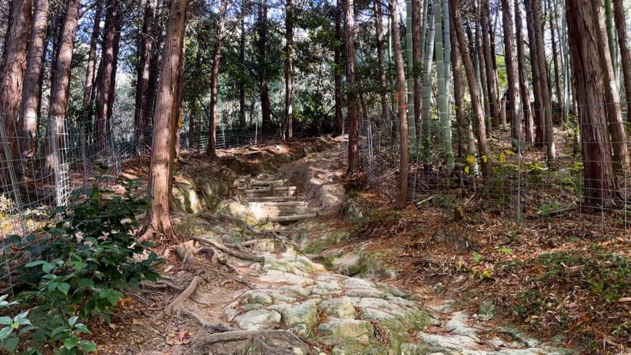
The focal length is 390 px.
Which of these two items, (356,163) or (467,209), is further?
(356,163)

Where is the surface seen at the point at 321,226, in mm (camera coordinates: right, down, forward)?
(123, 1029, 8094)

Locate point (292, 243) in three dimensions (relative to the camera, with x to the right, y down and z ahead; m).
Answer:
(-0.43, 1.22, 7.15)

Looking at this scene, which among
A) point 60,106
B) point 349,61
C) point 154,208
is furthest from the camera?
point 349,61

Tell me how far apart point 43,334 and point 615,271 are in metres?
4.10

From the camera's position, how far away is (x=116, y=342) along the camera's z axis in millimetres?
2633

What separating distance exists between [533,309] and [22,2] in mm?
8740

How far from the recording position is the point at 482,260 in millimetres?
4426

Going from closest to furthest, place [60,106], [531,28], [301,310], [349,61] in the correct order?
[301,310] → [60,106] → [349,61] → [531,28]

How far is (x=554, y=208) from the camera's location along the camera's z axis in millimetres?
5059

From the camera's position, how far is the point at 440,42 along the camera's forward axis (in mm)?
6988

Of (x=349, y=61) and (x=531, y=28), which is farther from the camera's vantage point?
(x=531, y=28)

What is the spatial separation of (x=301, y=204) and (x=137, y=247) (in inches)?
269

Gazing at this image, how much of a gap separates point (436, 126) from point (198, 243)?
5.29 meters

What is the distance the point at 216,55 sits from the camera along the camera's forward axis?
12.6 metres

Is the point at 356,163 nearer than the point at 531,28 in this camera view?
Yes

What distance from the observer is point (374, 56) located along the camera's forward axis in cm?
2053

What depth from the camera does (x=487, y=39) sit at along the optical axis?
43.5 ft

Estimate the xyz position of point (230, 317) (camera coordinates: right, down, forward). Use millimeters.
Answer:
(-732, 1203, 3309)

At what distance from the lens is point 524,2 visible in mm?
13000

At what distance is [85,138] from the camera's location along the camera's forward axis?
26.5 ft

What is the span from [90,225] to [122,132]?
1033 cm

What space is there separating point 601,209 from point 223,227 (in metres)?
6.03
